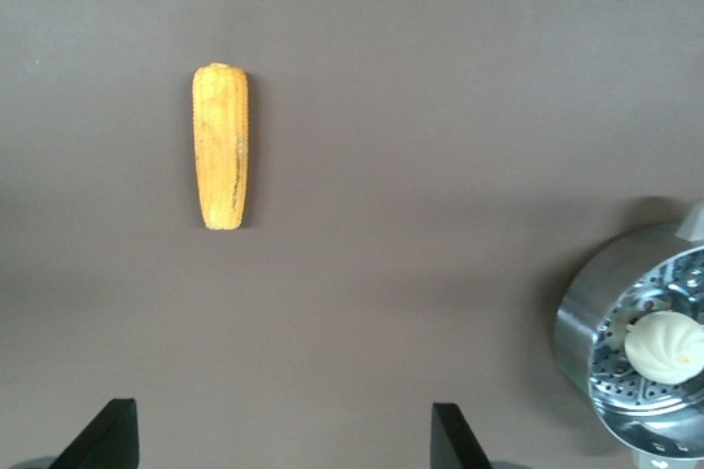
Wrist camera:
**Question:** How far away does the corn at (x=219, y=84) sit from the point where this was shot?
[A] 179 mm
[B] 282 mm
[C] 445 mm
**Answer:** [C] 445 mm

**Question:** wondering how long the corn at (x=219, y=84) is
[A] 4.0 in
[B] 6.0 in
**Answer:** [B] 6.0 in

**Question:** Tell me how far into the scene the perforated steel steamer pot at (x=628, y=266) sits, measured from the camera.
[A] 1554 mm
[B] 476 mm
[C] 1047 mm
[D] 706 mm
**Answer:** [B] 476 mm

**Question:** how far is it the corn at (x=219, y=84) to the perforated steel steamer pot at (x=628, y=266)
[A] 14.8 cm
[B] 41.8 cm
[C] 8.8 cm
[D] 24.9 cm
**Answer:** [B] 41.8 cm

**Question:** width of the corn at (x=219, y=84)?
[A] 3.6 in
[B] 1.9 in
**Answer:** [B] 1.9 in

